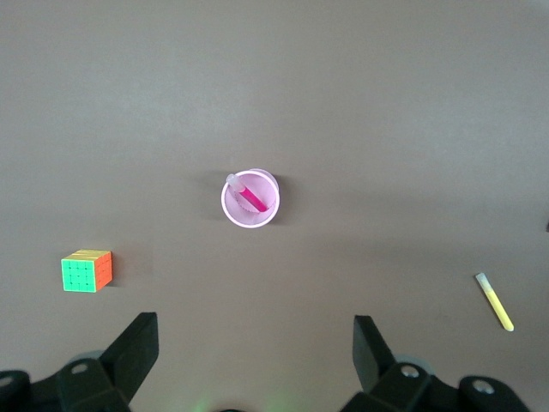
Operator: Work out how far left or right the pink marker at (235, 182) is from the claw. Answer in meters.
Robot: left 0.053 meters
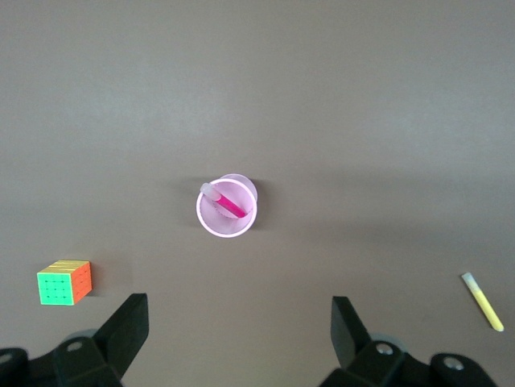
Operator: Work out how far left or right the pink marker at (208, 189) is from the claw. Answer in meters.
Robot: left 0.064 meters
